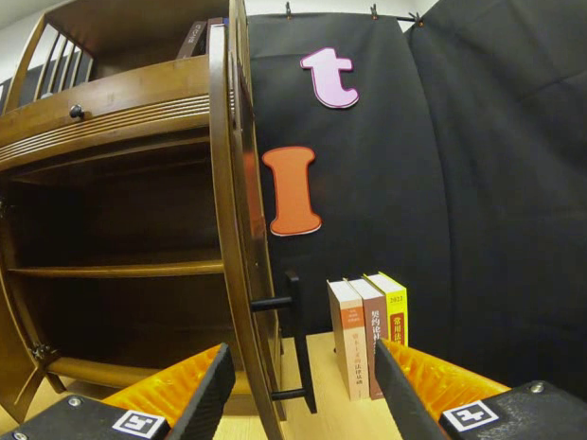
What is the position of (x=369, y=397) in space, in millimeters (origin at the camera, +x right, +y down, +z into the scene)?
(160, 436, 531)

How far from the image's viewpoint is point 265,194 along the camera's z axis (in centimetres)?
99.1

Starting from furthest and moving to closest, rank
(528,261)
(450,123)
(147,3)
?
(450,123), (528,261), (147,3)

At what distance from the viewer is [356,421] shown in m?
0.451

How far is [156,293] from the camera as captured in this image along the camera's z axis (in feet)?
2.598

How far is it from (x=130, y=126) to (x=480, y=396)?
0.542 metres

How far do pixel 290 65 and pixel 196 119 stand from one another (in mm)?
775

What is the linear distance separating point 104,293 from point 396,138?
115.4cm

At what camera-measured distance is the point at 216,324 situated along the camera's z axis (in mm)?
793

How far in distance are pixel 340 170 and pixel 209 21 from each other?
2.268 feet

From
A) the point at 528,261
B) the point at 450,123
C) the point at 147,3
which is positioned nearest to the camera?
the point at 147,3

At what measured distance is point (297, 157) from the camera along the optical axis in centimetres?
99.7

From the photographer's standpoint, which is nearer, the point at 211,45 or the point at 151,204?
the point at 211,45

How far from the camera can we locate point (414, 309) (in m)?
0.993

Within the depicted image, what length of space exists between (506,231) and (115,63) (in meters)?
1.471

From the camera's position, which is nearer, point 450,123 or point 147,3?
point 147,3

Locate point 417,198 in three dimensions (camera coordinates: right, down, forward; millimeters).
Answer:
(436, -83, 1004)

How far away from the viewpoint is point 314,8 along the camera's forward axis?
48.97 inches

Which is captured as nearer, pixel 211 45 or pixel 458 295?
pixel 211 45

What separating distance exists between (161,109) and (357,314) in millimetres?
514

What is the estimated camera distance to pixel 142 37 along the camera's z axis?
749mm

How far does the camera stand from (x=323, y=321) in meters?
1.004

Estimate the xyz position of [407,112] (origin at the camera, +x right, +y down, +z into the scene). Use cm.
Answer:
(43.0, -45.6, 101.3)
